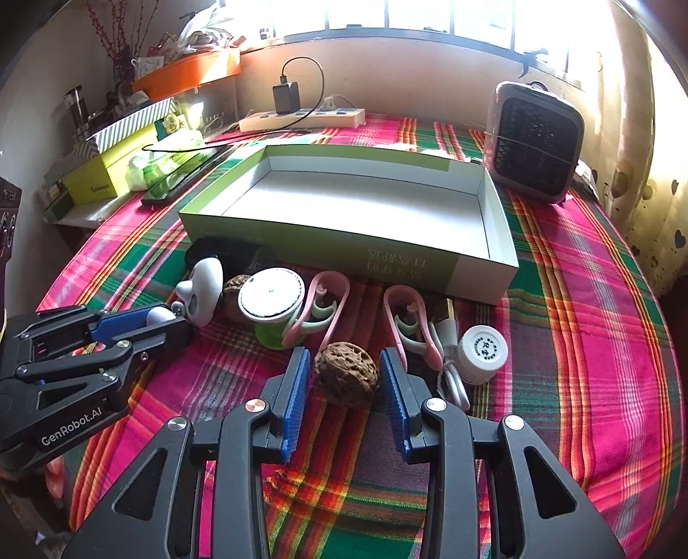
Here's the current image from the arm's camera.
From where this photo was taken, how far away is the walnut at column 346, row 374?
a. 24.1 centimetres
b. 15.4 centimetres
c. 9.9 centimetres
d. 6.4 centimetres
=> c
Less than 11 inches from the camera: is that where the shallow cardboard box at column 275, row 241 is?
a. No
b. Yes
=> b
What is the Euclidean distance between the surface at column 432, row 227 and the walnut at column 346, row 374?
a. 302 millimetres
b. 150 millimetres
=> b
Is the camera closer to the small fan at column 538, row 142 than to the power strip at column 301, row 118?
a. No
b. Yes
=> b
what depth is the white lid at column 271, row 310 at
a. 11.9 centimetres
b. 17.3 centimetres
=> a
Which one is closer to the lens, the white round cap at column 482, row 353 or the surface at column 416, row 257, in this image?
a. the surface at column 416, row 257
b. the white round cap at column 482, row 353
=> b
